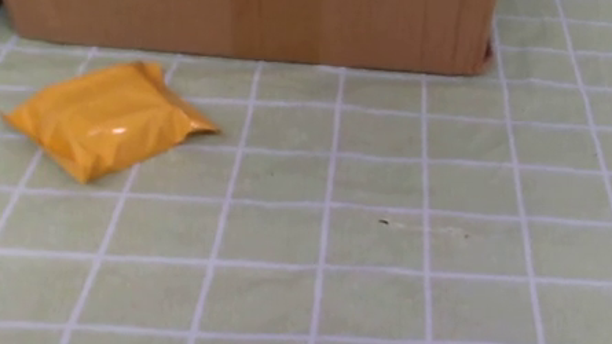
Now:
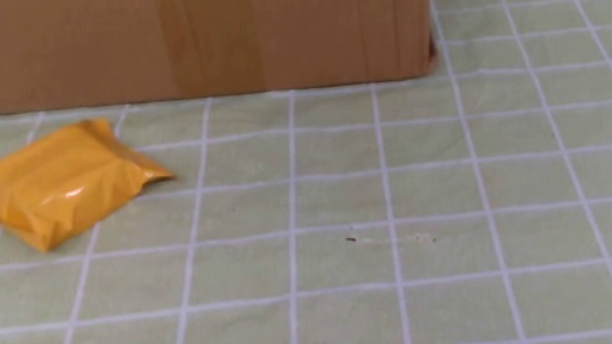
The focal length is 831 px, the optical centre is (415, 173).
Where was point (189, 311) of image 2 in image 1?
[216, 264]
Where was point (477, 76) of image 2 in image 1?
[528, 84]
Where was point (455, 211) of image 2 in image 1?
[490, 212]
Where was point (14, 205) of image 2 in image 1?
[60, 132]
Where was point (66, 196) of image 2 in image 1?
[112, 132]
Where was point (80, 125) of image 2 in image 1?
[134, 66]
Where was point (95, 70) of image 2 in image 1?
[156, 15]
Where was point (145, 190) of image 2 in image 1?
[187, 140]
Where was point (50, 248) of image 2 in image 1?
[88, 180]
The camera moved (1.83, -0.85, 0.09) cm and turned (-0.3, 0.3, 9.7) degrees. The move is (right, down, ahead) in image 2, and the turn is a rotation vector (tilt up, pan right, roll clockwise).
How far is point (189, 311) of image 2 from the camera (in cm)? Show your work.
In image 1: (216, 264)
Lens distortion: small
Corrected for the turn = (216, 264) rotated by (0.3, -0.3, -9.7) degrees = (229, 292)
Shift in x = 229 - 189 = 40 px
Pixels from centre = 229 - 415 = -186 px
Depth = (focal length · move right - pixels from centre · move ahead) / shift = (831 · 1.83 - (-186) · 0.09) / 40 = (1520.73 - (-16.74)) / 40 = 1537.47 / 40 = 38.4 cm
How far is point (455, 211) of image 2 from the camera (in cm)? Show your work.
In image 1: (490, 212)
Lens distortion: small
Corrected for the turn = (490, 212) rotated by (0.3, -0.3, -9.7) degrees = (491, 195)
Shift in x = 491 - 455 = 36 px
Pixels from centre = 491 - 415 = 76 px
Depth = (focal length · move right - pixels from centre · move ahead) / shift = (831 · 1.83 - 76 · 0.09) / 36 = (1520.73 - 6.84) / 36 = 1513.89 / 36 = 42.1 cm
